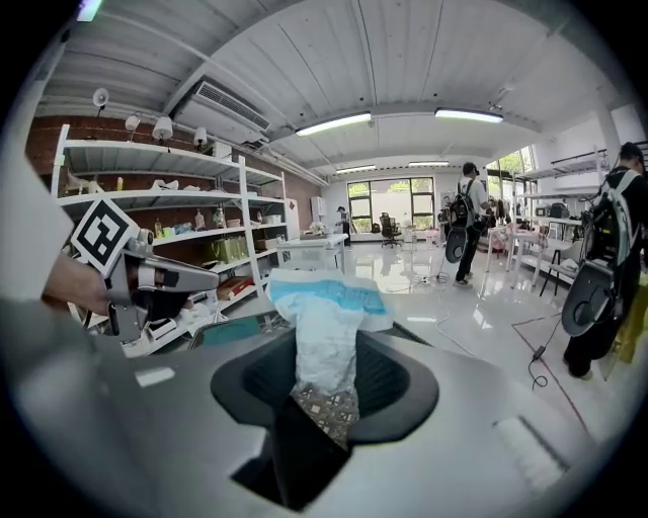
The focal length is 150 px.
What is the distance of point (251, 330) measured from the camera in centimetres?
35.3

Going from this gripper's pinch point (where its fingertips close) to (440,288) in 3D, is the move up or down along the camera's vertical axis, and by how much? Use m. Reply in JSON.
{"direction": "down", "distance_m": 0.405}

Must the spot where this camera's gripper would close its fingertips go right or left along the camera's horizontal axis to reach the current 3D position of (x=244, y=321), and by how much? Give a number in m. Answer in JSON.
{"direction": "left", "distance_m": 0.227}

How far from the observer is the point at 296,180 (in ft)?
14.231

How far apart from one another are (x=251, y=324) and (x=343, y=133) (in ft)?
12.159

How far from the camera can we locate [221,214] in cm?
160.2

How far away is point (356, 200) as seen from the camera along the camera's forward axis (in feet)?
18.089

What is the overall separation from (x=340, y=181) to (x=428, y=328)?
547.4 centimetres

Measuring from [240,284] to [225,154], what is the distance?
172.9 cm

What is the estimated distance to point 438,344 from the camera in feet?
3.167

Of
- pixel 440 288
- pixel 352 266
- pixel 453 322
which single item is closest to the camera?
pixel 453 322

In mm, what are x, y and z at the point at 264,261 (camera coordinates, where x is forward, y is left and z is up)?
(2908, 1221, -129)

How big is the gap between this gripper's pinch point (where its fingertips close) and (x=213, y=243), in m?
2.074

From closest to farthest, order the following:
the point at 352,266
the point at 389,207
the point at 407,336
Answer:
the point at 407,336
the point at 352,266
the point at 389,207

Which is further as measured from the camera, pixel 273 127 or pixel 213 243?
pixel 273 127

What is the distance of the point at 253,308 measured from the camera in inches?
70.67

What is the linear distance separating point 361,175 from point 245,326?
5.967 metres

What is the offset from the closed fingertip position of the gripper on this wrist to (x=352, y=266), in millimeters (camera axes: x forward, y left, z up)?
(3110, -574, -194)

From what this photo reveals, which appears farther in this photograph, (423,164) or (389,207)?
(389,207)

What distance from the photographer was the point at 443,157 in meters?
3.366

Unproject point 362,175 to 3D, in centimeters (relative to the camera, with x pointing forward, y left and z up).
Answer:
(519.2, -135.5, 294.2)

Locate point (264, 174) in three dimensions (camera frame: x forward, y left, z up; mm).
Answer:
(2208, 994, 1305)

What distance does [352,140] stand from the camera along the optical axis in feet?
9.993

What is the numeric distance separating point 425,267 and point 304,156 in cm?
411.5

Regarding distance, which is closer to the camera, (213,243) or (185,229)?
(185,229)

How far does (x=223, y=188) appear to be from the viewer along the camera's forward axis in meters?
2.086

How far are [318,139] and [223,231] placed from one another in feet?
9.574
